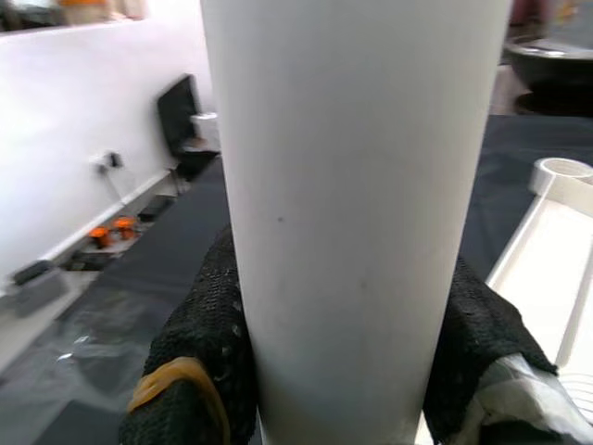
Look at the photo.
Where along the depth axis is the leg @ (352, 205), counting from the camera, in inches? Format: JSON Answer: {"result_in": 2.0}
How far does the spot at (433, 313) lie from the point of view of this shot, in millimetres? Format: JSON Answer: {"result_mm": 57}
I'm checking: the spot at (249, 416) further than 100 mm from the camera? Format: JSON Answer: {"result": false}
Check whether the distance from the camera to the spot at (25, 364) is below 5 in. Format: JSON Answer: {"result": false}
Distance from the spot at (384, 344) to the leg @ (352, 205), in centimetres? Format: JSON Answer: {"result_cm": 2.2}
